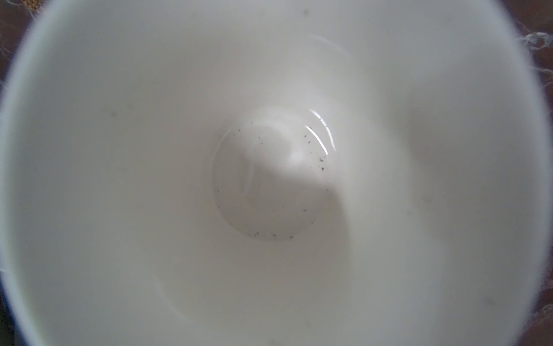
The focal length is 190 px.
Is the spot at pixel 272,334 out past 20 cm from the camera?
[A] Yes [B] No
B

